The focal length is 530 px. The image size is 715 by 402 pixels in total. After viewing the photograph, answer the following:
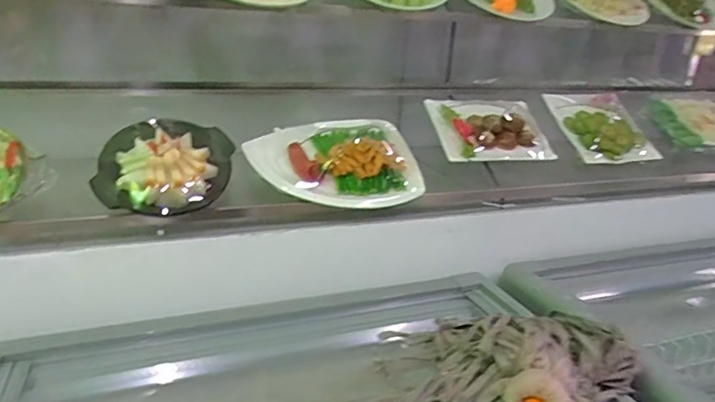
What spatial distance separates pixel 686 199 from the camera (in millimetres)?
1370

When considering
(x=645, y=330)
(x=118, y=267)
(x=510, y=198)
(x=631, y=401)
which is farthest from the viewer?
(x=645, y=330)

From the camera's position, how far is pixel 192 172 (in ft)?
3.021

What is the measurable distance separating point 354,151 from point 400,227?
0.188m

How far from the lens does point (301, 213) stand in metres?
1.004

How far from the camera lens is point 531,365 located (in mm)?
723

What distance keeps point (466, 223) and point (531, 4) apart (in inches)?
27.22

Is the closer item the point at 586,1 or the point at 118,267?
the point at 118,267

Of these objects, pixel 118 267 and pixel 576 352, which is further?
pixel 118 267

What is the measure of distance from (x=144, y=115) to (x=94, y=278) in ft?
1.607

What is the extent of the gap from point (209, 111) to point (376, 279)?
21.95 inches

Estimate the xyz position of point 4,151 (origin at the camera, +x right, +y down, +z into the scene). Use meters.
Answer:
(-0.581, -0.082, 0.870)

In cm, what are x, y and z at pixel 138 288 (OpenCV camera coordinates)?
(-40.4, 16.2, 97.4)

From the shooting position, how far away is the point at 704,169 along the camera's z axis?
1394mm

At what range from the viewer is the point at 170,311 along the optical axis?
39.71 inches

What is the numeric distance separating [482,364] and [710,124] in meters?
1.149

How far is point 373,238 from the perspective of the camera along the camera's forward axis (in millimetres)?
1103

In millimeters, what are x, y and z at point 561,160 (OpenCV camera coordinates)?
(497, -99, 1286)

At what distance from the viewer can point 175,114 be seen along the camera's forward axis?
1271 mm

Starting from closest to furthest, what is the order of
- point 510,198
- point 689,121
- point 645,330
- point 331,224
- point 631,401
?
point 631,401 < point 331,224 < point 510,198 < point 689,121 < point 645,330

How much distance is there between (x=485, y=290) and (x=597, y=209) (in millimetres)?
415

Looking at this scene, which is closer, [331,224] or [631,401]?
[631,401]

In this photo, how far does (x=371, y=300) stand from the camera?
1043 mm
